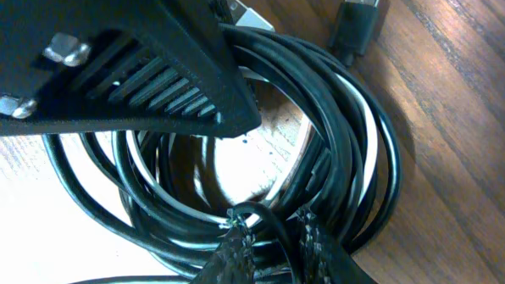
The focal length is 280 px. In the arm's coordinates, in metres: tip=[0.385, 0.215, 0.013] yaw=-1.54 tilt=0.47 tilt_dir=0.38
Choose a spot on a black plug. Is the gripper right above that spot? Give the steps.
Black plug: pixel (357, 17)
Going straight down, the gripper lands at: (268, 242)
Offset right in the image ≈ 0.032 m
Offset up in the image ≈ 0.082 m
Image right, in the arm's axes = (cos(yaw), sin(yaw)) = (cos(-1.54), sin(-1.54)) = (0.031, -1.000)
Image up, in the arm's axes = (-sin(yaw), cos(yaw)) = (1.000, 0.031)
Move = offset right × image right + offset up × image up = 0.032 × (0.031, -1.000) + 0.082 × (1.000, 0.031) = (0.083, -0.029) m
Goal = tip + move = (0.385, 0.215) + (0.083, -0.029) = (0.468, 0.186) m
Distance to move = √(0.083² + (-0.029)²) = 0.088 m
Lined up (within 0.02 m)? 0.088 ≥ 0.02, so no
